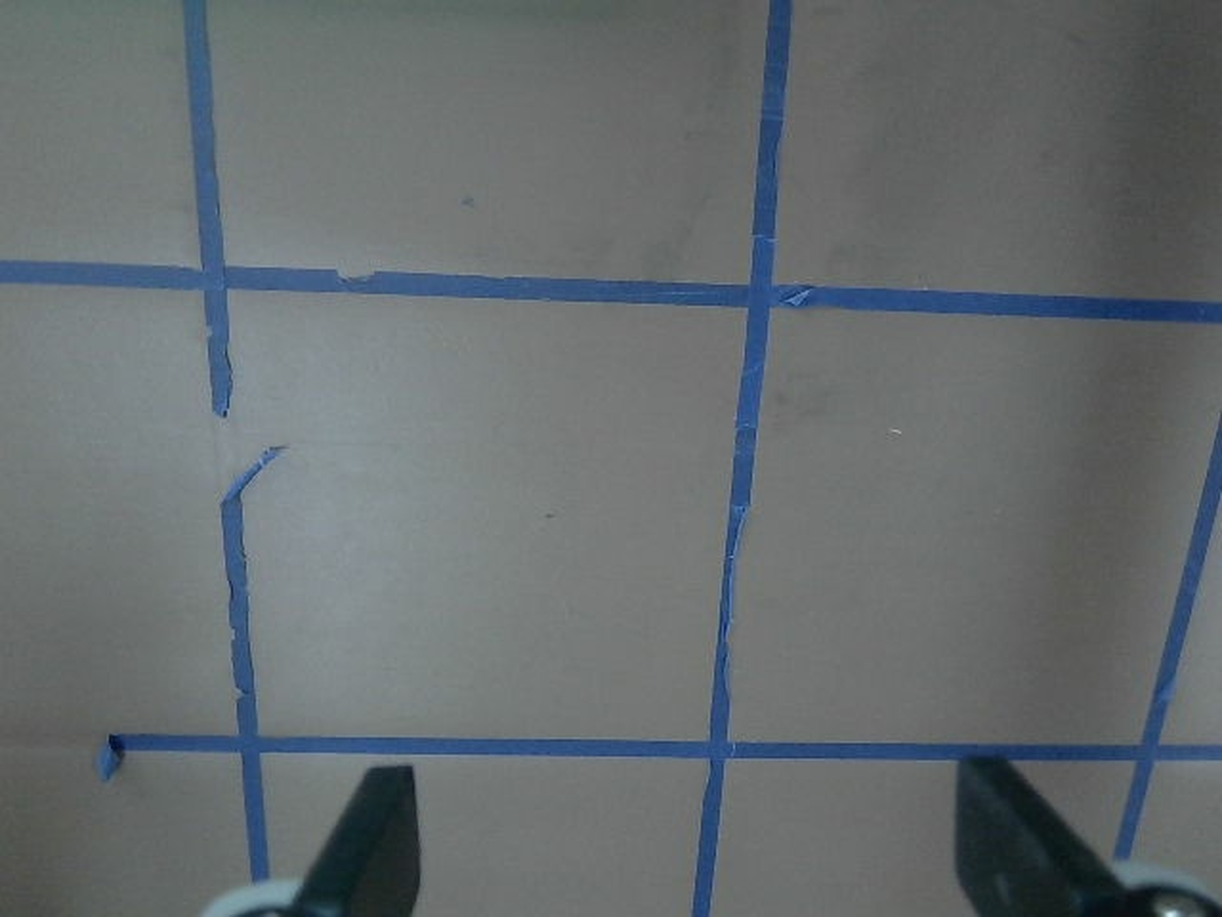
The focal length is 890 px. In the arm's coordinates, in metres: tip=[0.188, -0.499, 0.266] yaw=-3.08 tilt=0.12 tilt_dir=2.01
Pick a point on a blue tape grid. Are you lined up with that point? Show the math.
Blue tape grid: pixel (214, 277)
Spot straight below the gripper: (617, 460)
Error right in the picture ≈ -0.177 m
Error up in the picture ≈ 0.089 m
Picture right, in the arm's axes = (cos(yaw), sin(yaw)) = (cos(-3.08), sin(-3.08)) = (-0.998, -0.062)
Picture up, in the arm's axes = (-sin(yaw), cos(yaw)) = (0.062, -0.998)
Move = error right · picture right + error up · picture up = -0.177 · (-0.998, -0.062) + 0.089 · (0.062, -0.998) = (0.182, -0.078) m
Target = tip + move = (0.188, -0.499) + (0.182, -0.078) = (0.370, -0.577) m
Length of the move = √(0.182² + (-0.078)²) = 0.198 m
Lined up (within 0.02 m)? 0.198 ≥ 0.02, so no
